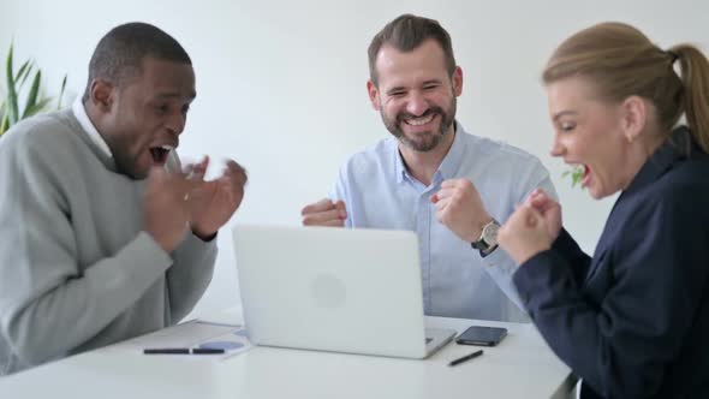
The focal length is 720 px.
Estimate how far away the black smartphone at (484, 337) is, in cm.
147.8
